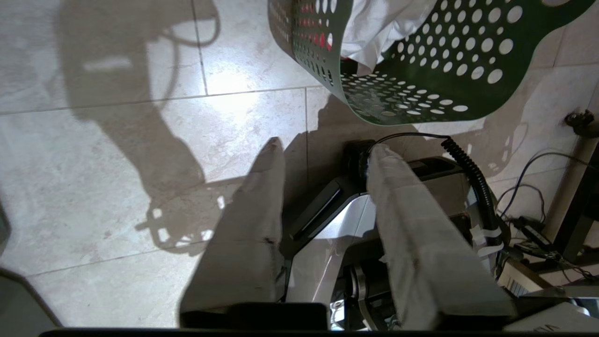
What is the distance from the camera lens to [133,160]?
0.62 m

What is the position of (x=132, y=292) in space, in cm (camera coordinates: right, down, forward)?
(-41.0, 29.8, 74.5)

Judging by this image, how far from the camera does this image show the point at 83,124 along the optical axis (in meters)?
0.57

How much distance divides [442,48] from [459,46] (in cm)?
3.2

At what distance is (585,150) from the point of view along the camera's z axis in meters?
0.97

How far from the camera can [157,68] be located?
56.3 centimetres

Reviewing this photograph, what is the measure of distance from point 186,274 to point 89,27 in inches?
22.34

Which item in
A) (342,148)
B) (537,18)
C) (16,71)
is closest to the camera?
(537,18)

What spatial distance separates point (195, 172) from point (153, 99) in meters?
0.17

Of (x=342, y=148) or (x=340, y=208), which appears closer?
(x=340, y=208)

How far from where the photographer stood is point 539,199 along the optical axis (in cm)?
101.0

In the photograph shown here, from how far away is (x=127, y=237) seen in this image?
0.69 m

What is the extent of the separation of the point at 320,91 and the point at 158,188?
16.24 inches

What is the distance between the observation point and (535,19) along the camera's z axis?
1.177 ft

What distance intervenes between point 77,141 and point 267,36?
0.41m

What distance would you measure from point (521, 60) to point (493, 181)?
0.65 metres

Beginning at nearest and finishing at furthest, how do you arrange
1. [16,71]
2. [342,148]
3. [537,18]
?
[537,18]
[16,71]
[342,148]

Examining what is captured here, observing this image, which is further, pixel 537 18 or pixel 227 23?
pixel 227 23

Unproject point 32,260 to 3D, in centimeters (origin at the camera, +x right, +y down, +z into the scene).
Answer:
(-57.5, 19.2, 65.3)

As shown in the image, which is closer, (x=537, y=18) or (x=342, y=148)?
(x=537, y=18)

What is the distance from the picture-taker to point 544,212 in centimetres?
103.7

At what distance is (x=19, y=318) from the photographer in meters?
0.66

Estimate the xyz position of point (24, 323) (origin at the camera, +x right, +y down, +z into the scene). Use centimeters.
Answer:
(-60.0, 33.1, 66.1)
